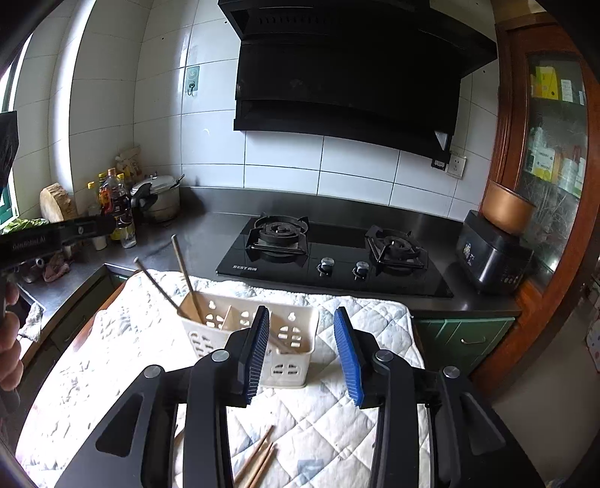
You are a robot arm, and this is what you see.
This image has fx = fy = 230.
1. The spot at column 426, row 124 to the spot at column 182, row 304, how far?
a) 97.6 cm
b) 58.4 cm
a)
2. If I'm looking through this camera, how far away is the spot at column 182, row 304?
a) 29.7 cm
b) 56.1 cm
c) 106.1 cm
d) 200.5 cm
a)
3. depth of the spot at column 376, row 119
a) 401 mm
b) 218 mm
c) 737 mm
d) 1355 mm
c)
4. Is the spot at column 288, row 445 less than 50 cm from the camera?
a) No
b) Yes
b)
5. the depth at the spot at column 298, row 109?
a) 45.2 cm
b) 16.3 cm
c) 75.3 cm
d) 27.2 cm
c)
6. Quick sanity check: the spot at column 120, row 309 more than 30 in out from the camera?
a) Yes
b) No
b)
